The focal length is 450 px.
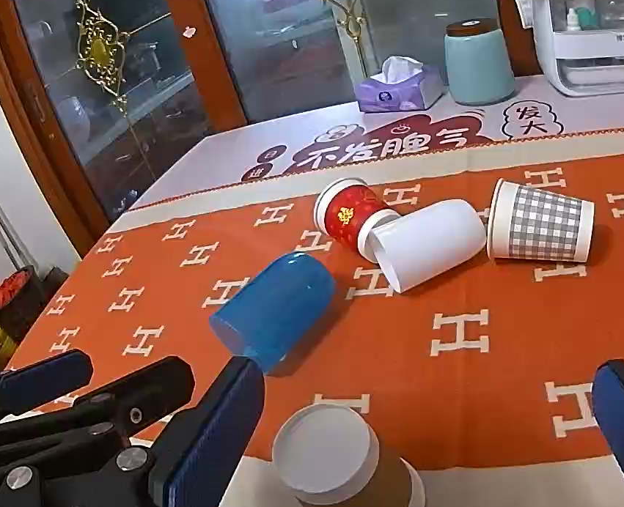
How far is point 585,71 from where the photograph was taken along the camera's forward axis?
582 millimetres

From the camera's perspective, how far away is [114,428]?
106 millimetres

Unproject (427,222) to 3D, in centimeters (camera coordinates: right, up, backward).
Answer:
(10.1, 2.7, -38.4)

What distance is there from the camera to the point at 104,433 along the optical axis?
0.102 meters

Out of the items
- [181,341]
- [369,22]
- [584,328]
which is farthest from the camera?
[369,22]

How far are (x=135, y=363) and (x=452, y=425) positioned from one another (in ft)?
1.141

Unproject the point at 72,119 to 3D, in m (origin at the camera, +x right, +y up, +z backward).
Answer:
(-0.799, 0.410, -1.267)

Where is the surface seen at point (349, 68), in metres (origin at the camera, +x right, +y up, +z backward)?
(0.067, 0.401, -0.924)

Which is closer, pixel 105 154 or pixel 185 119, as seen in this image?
pixel 105 154

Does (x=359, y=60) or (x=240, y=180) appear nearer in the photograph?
(x=240, y=180)

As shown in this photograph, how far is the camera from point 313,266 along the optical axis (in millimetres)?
402

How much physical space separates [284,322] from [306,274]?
4.9 cm

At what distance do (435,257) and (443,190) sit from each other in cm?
17.2

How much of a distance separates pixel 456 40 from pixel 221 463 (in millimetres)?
722

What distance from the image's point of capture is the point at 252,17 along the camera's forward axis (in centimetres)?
89.4

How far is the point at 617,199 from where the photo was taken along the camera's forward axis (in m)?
0.388

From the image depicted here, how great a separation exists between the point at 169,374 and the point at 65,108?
1.416m

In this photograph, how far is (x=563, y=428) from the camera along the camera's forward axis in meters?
0.243

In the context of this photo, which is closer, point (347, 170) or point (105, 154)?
point (347, 170)

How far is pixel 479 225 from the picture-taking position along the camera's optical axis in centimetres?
37.6

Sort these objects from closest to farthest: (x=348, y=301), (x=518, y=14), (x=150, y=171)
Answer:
(x=348, y=301) → (x=518, y=14) → (x=150, y=171)

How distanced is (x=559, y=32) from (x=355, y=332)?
1.811 ft

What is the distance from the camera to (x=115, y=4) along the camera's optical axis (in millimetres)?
1056
